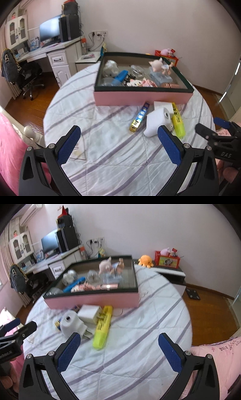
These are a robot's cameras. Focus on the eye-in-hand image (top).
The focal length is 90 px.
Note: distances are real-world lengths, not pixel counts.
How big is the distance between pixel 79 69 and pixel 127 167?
1.265 metres

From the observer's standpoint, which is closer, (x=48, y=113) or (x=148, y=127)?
(x=148, y=127)

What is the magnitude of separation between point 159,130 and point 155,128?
6.0 centimetres

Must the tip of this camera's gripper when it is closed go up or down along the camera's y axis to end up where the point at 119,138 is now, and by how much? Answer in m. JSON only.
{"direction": "down", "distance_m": 0.042}

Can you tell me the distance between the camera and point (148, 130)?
169 mm

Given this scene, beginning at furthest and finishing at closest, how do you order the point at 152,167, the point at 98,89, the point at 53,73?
the point at 53,73 → the point at 98,89 → the point at 152,167

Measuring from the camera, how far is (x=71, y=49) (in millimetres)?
905

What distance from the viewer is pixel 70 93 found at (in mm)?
249

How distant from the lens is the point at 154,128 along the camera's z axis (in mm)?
159

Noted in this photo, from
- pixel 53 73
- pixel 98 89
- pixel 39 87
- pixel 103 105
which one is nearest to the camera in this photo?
pixel 98 89

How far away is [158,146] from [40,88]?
2.003m

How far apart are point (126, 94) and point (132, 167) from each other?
15.1 cm

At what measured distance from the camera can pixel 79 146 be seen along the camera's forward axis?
0.151 metres

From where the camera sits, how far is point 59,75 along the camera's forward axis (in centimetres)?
102.3

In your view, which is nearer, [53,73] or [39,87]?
[39,87]

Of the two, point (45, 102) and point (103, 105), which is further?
point (45, 102)

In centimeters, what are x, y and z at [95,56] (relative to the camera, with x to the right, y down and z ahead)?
(-30.8, -58.1, 114.2)

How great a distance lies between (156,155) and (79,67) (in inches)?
49.22

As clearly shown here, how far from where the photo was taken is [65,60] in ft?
2.857

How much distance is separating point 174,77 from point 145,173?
1.075 feet

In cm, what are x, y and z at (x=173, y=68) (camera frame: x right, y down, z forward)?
(21.8, -12.2, 30.6)

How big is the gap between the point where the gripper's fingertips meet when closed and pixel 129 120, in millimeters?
75

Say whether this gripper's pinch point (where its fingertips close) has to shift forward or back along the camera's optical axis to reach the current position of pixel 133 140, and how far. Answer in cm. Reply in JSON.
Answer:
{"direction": "forward", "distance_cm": 3.8}

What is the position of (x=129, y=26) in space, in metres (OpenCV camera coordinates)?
(0.156, -1.020, 0.991)

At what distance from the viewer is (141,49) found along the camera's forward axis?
1.234 m

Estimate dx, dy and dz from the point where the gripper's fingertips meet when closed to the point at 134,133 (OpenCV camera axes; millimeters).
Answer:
(34, 35, 50)

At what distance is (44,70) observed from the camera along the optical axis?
1.593m
